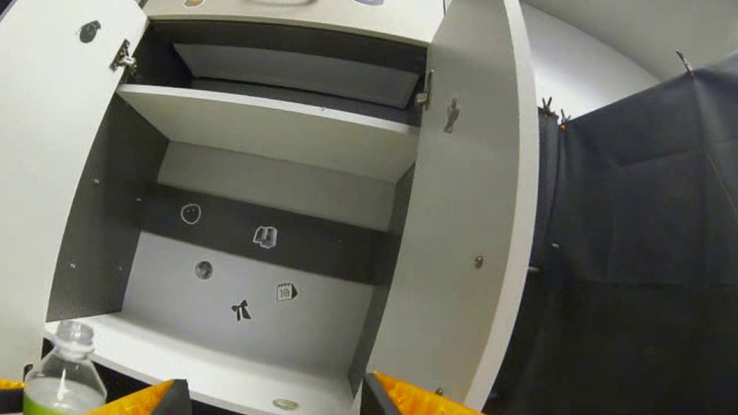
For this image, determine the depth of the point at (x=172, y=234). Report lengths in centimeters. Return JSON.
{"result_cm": 66.8}
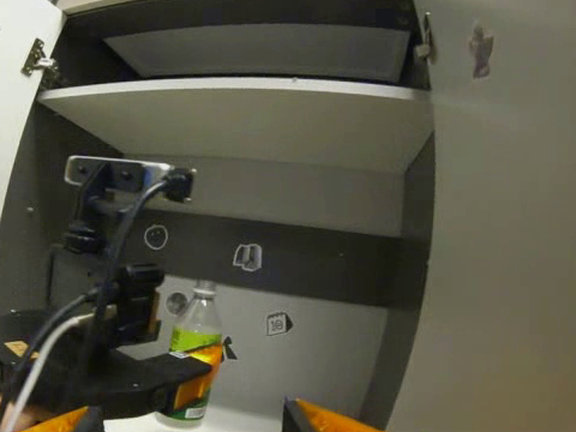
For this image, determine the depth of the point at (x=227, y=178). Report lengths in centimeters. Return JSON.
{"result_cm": 62.6}
